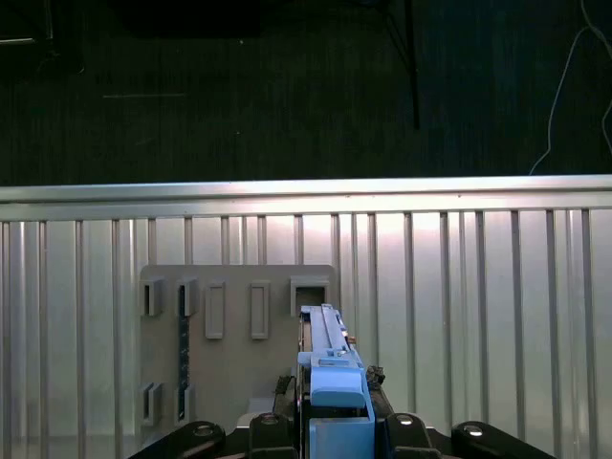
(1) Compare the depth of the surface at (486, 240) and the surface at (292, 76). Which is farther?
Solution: The surface at (292, 76)
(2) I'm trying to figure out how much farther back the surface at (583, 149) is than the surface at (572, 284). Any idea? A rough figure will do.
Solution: 0.84m
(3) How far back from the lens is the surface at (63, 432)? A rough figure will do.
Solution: 0.40m
